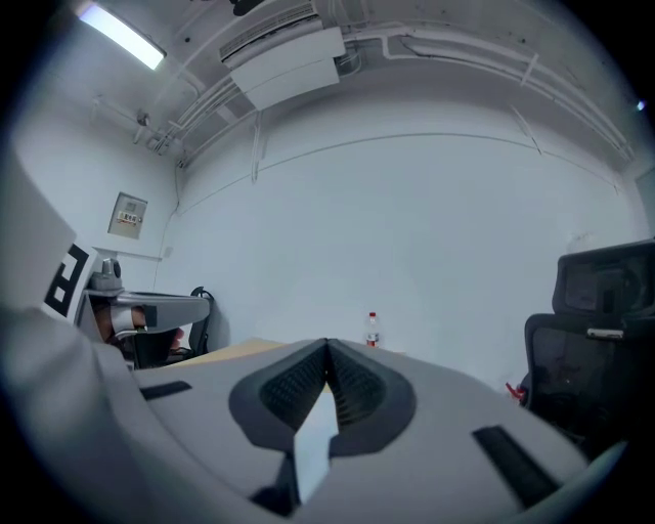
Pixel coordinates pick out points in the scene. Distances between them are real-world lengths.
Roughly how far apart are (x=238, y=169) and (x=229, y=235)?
727 millimetres

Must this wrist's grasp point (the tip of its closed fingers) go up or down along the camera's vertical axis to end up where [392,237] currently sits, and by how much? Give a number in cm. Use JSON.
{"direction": "up", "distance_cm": 19.1}

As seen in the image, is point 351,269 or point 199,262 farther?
point 199,262

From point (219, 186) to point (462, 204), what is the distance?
2.137m

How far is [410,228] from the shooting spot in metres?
0.789

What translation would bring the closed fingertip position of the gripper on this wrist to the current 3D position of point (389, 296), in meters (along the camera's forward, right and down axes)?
(0.672, 0.325, 0.124)

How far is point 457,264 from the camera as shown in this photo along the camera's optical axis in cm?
68.6

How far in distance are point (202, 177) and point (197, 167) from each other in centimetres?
44.8

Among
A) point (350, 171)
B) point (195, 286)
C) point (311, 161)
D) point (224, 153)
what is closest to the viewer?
point (350, 171)

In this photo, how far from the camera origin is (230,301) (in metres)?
1.121

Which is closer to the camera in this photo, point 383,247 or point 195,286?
point 383,247

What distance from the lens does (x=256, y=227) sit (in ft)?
3.673

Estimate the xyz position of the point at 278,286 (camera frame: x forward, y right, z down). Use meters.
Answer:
(0.992, -0.334, 0.154)

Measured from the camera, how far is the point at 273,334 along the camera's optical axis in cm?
96.1

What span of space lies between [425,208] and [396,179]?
0.829ft

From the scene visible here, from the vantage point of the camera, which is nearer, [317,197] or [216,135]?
[317,197]

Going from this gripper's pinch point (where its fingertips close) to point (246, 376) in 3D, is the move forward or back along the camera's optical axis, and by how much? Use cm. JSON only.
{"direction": "back", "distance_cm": 5.0}

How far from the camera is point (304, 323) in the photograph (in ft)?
2.962

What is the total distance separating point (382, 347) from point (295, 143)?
1.658 meters

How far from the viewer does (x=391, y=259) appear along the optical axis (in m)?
0.801

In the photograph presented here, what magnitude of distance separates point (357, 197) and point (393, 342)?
2.834 feet

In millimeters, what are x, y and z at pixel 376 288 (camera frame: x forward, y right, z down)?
(805, 251, 136)

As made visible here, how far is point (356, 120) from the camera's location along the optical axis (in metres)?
1.001

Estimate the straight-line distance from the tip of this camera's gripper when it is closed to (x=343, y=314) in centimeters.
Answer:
77.5

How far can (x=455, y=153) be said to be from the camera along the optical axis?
0.742 metres

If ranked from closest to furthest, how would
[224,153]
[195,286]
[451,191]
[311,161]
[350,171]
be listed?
[451,191], [350,171], [311,161], [195,286], [224,153]

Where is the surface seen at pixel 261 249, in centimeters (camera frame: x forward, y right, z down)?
(107.6, -49.6, -10.0)
